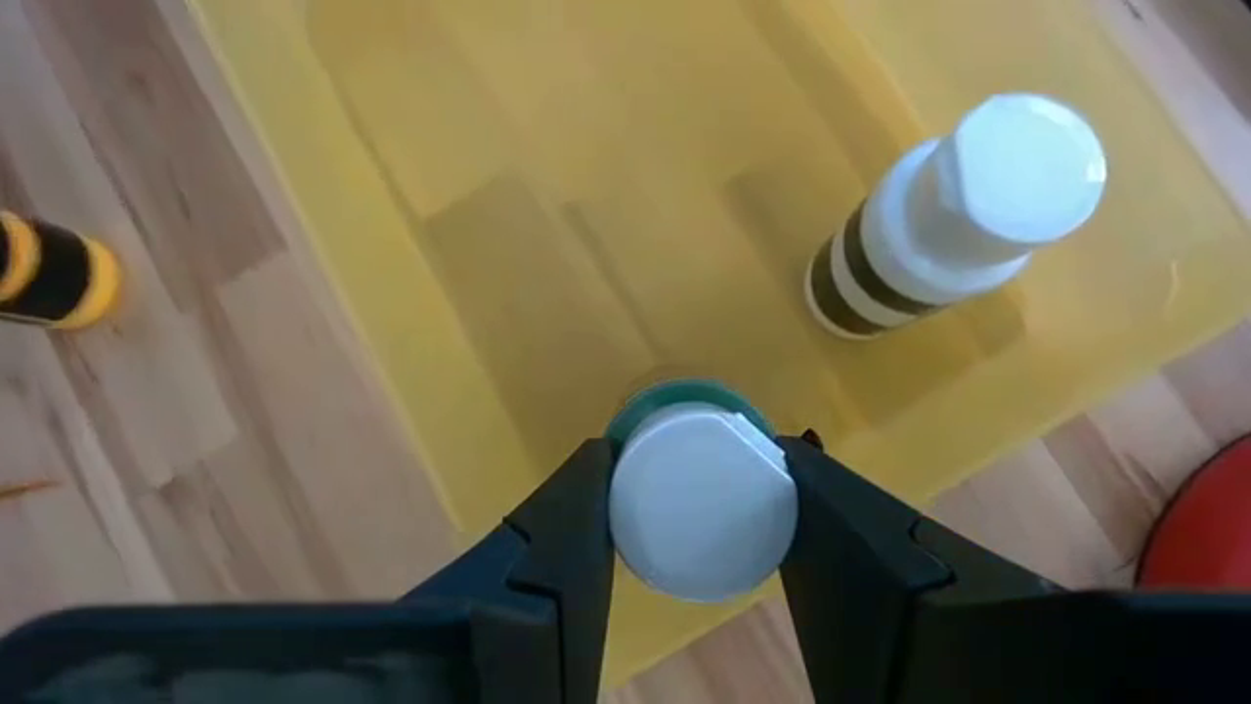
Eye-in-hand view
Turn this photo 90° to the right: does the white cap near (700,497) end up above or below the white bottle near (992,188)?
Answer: Above
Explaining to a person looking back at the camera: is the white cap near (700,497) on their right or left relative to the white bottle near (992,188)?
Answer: Right
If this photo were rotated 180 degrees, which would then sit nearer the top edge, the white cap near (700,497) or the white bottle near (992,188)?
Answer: The white cap
